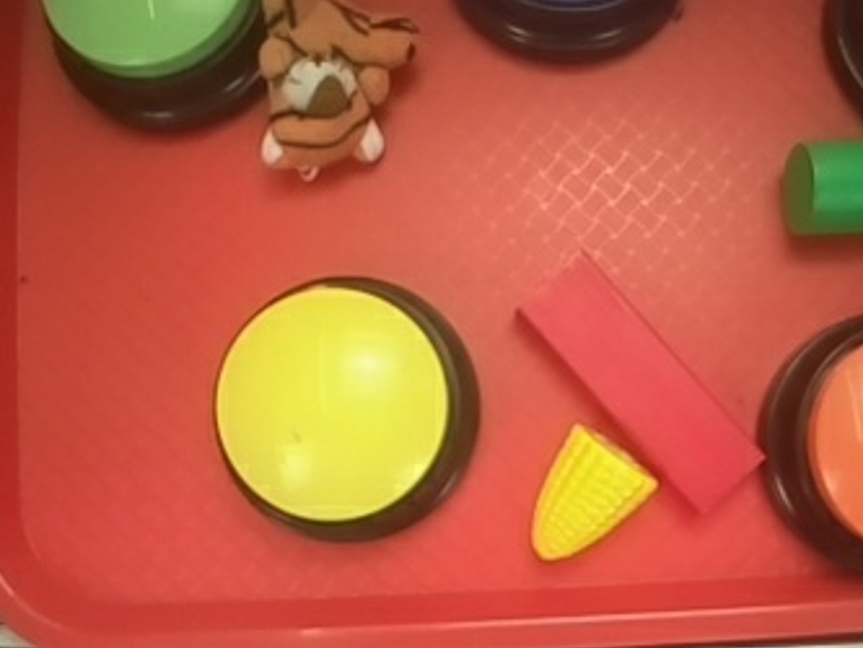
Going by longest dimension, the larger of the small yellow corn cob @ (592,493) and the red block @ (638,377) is the red block.
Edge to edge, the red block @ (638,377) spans 0.029 m.
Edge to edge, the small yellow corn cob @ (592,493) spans 0.027 m.
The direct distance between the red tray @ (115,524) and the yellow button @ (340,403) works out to 0.096 m.
